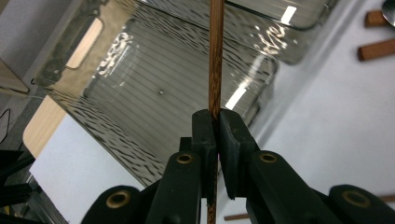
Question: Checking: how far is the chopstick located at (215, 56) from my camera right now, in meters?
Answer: 0.089 m

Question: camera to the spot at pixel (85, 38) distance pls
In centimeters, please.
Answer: 29.1 cm

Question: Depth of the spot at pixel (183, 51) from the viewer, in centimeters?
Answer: 28.4 cm

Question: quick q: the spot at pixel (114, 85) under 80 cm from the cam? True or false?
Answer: true

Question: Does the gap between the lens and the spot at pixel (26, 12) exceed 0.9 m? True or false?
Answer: true

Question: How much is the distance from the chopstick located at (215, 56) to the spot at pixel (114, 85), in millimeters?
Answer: 262 mm

